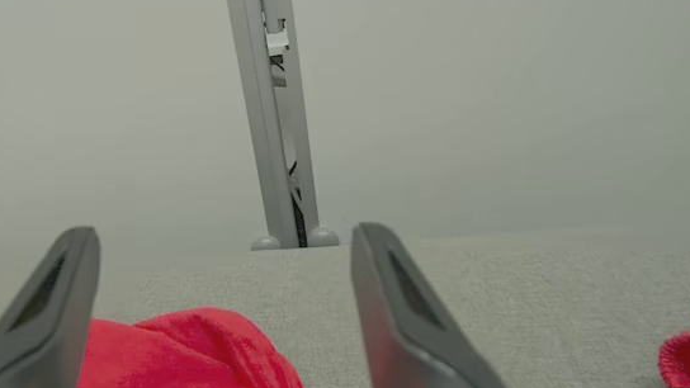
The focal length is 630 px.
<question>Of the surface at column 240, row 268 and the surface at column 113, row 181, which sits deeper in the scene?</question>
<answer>surface at column 113, row 181</answer>
